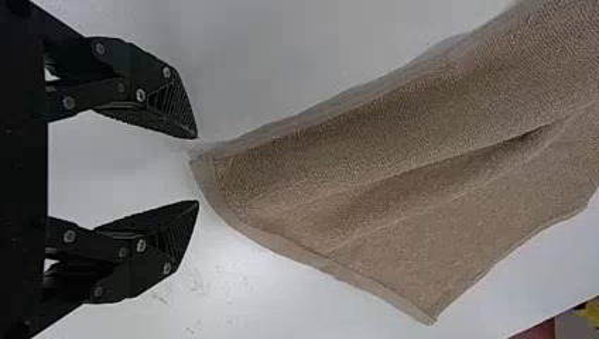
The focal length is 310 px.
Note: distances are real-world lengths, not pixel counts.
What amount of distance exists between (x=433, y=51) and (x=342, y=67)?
6.7cm

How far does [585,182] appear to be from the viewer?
28.9 cm

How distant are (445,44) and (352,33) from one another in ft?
0.231

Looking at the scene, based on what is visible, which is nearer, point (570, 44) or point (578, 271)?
point (570, 44)

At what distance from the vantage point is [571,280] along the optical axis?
14.75 inches

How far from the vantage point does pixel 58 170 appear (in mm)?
198

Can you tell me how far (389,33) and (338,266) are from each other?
0.194 m

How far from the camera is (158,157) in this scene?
0.684 feet

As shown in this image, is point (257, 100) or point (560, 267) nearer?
point (257, 100)

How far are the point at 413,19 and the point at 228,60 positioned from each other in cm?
12.5

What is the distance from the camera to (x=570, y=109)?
22.2 cm

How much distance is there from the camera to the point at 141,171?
0.210 metres

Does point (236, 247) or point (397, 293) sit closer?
point (236, 247)

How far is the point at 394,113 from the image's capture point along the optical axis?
0.713 ft

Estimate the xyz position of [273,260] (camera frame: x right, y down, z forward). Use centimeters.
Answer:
(-2.7, 8.1, 26.8)

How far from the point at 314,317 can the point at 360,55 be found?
0.825 ft

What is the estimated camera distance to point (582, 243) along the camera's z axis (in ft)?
1.142

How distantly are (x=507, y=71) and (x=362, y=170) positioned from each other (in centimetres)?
12.9

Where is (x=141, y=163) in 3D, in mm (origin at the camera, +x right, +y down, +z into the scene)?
(-110, -3, 208)

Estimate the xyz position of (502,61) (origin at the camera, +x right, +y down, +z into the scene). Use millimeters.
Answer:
(143, -77, 219)

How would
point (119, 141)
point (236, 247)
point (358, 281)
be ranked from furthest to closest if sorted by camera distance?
point (358, 281) → point (236, 247) → point (119, 141)

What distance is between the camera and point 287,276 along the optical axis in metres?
0.279

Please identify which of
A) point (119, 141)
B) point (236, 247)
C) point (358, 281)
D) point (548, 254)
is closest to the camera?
point (119, 141)
